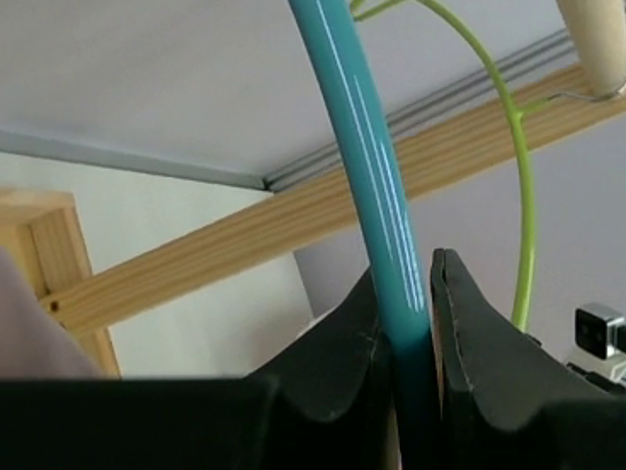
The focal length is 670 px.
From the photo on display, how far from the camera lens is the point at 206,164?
3.393 ft

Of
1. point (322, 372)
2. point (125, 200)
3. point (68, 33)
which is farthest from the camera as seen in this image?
point (125, 200)

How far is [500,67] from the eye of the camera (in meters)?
1.010

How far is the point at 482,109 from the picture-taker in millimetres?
472

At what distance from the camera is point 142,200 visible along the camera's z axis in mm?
872

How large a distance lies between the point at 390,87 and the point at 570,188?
317 millimetres

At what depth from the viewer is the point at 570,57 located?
96.5cm

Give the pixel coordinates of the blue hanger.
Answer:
(352,108)

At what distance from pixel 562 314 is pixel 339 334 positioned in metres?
0.967

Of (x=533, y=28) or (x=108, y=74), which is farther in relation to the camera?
(x=533, y=28)

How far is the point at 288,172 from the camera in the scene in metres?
1.187

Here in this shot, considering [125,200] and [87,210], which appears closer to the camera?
[87,210]

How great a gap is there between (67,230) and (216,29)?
244mm

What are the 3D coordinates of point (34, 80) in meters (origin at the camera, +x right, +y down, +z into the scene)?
(-0.262, -0.148, 0.666)

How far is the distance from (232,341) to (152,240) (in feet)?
0.562

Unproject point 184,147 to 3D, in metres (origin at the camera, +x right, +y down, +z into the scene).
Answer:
(-0.174, -0.122, 0.945)

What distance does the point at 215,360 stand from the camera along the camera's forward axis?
0.875 meters

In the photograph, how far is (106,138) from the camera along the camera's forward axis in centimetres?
84.0
